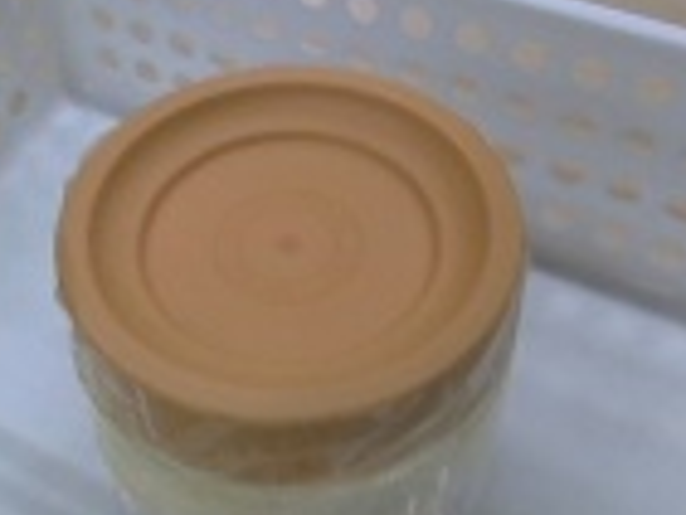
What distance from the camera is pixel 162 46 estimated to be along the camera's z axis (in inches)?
11.84

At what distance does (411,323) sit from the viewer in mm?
171

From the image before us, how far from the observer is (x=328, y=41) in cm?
27.2

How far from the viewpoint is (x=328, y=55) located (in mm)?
274

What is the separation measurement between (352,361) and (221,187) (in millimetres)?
47

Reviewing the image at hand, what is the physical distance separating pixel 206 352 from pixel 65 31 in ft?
0.573

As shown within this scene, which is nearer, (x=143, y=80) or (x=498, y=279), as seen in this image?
(x=498, y=279)

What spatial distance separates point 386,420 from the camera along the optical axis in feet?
0.527

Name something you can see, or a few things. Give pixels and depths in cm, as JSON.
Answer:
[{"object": "orange lid", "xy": [294, 235], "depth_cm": 18.7}, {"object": "jar", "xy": [294, 327], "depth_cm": 17.3}]

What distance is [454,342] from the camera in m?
0.164

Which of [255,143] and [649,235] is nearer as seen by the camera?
[255,143]

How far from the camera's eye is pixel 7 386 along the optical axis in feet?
0.861

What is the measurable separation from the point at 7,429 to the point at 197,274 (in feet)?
0.330

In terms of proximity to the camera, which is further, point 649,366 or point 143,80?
point 143,80

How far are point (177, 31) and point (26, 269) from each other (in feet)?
0.259

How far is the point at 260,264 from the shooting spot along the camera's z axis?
0.183 meters

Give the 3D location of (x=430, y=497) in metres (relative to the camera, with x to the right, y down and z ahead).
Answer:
(0.015, 0.042, 0.191)

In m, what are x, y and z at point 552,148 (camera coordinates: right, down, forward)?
(0.050, -0.027, 0.261)
